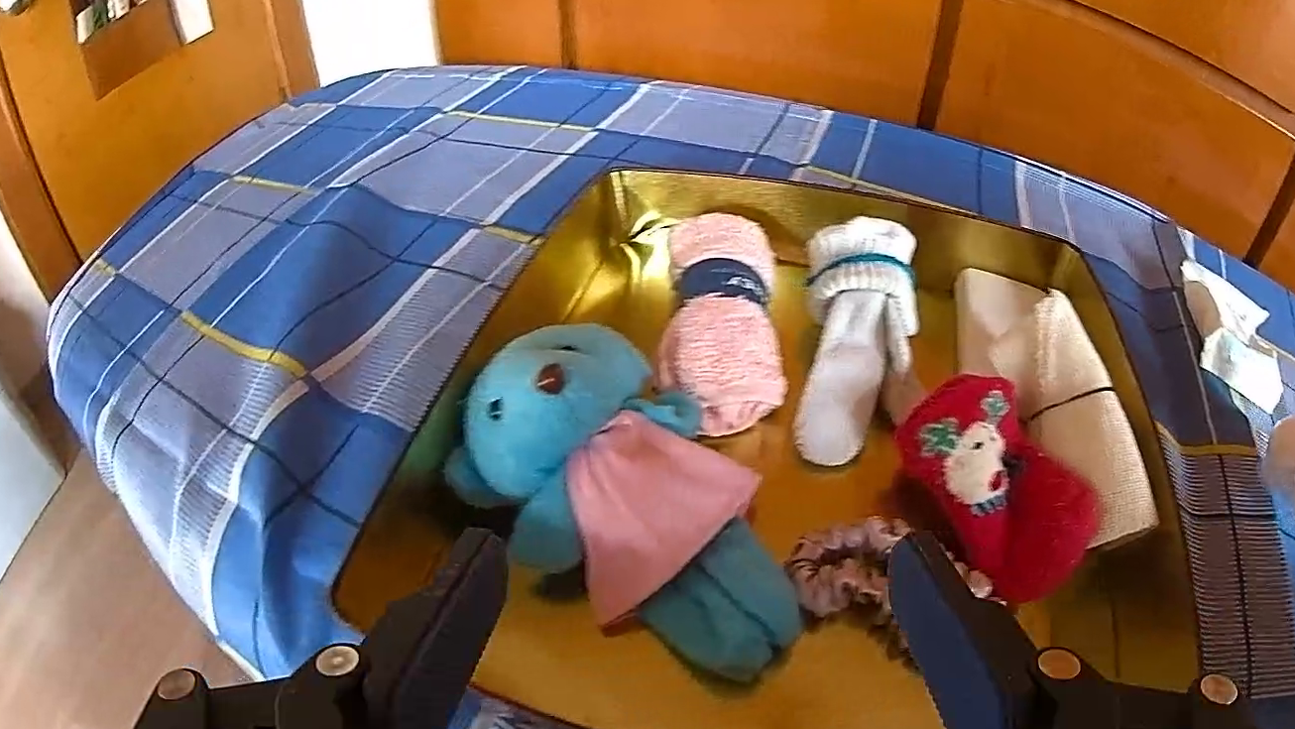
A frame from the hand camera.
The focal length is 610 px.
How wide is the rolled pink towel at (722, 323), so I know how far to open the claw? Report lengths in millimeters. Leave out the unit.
44

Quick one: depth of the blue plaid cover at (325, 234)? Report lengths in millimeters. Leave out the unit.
346

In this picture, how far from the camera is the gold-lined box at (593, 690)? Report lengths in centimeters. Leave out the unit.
18

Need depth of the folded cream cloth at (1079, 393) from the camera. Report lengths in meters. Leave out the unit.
0.21

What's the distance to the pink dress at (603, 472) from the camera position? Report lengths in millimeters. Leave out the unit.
200

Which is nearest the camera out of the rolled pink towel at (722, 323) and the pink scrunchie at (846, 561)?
pink scrunchie

